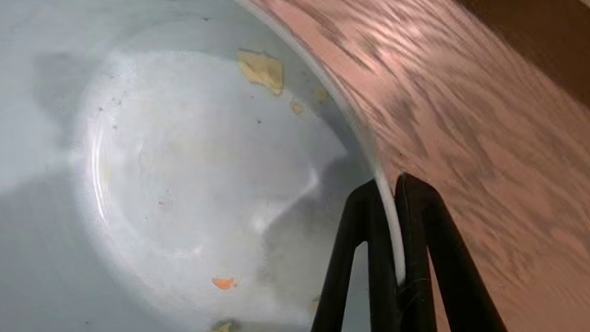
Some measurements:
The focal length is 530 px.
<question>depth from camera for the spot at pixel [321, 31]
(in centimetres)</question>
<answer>61.0 cm</answer>
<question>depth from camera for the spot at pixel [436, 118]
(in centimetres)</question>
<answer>61.6 cm</answer>
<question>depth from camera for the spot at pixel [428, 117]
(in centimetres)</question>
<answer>61.6 cm</answer>
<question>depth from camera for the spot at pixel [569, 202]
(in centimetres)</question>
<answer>62.1 cm</answer>
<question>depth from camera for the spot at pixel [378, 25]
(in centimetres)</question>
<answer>60.7 cm</answer>
